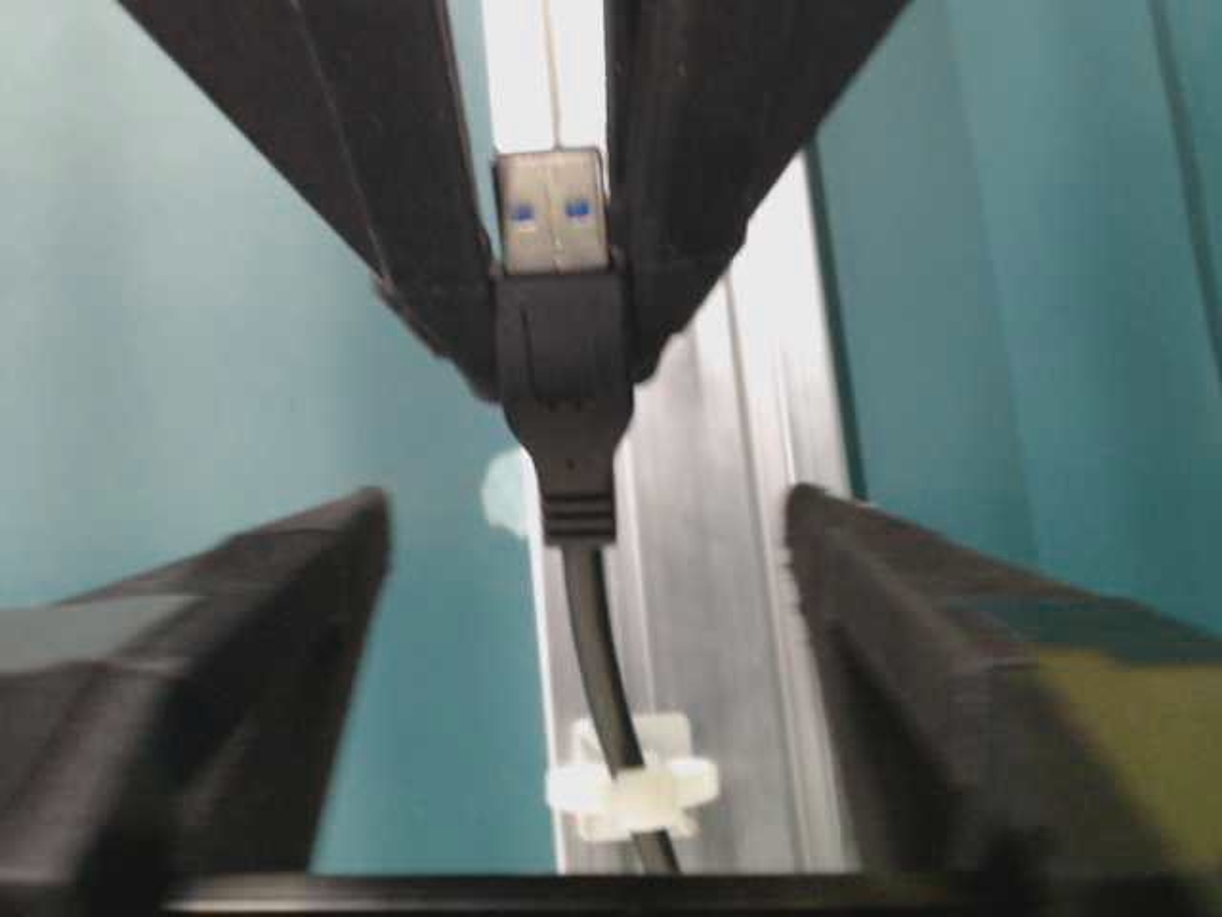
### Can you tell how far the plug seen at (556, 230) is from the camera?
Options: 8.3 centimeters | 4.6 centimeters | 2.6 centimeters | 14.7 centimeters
14.7 centimeters

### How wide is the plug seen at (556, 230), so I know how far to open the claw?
1.3 centimeters

